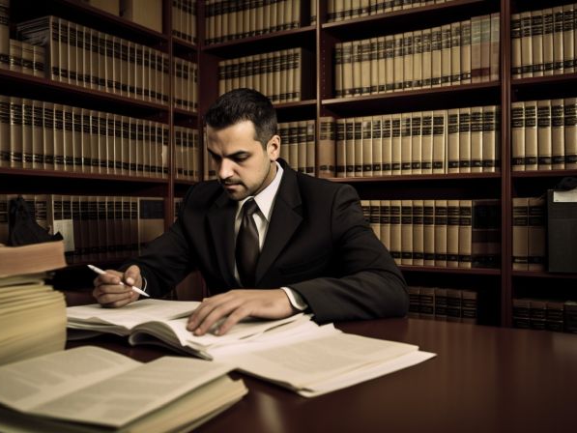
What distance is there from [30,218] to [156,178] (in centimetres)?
82

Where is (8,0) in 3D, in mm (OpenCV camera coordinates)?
(-1099, -848, 2107)

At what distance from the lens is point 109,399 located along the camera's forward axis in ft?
1.70

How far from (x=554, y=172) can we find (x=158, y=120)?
1924 mm

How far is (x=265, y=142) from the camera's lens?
173 cm

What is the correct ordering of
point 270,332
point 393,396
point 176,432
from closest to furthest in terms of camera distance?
point 176,432 → point 393,396 → point 270,332

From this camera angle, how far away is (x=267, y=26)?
9.77ft

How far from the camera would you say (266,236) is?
1.61 m

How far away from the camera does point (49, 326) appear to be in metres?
0.73

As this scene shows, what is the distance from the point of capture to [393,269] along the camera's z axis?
1.36 meters

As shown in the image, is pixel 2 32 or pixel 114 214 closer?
pixel 2 32

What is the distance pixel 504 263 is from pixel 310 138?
1092mm

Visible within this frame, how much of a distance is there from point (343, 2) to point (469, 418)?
2.56m

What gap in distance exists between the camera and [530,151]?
2.43 m

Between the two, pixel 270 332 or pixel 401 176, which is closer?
pixel 270 332

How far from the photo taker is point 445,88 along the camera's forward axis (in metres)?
2.58

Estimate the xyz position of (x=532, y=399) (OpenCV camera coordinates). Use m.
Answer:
(0.29, 0.22, 0.67)

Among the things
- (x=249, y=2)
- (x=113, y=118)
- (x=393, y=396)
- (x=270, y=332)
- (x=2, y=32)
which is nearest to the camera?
(x=393, y=396)

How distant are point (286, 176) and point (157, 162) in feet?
4.15

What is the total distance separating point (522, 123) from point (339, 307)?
1.71m

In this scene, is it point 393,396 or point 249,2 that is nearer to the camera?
point 393,396

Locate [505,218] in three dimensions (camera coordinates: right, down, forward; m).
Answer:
(0.94, 0.01, 2.46)

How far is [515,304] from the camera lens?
8.16 feet
